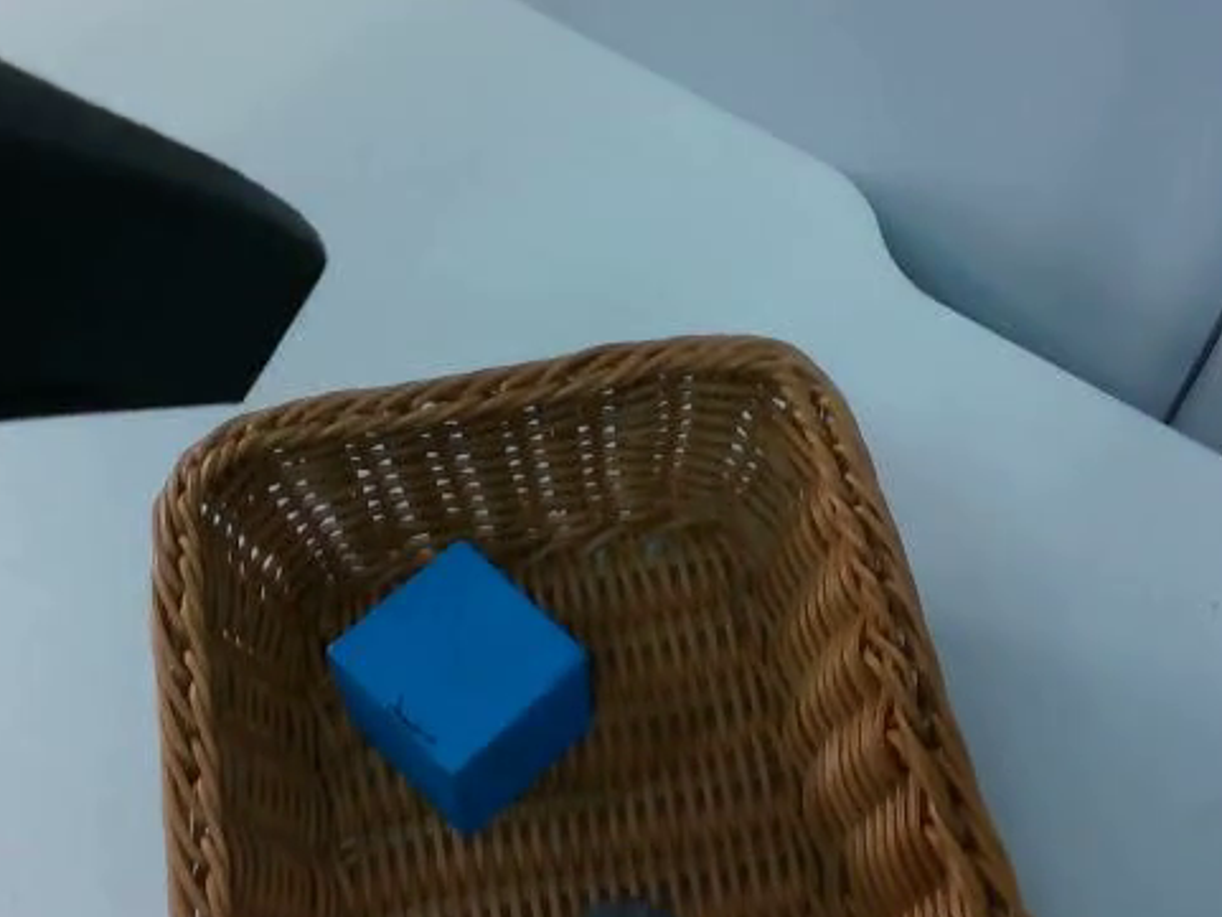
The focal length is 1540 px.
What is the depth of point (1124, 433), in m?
0.490
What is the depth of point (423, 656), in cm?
40.0
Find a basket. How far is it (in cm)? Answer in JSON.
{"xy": [768, 783], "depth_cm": 43.3}
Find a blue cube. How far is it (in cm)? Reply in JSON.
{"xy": [463, 682], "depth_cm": 39.6}
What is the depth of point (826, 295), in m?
0.522
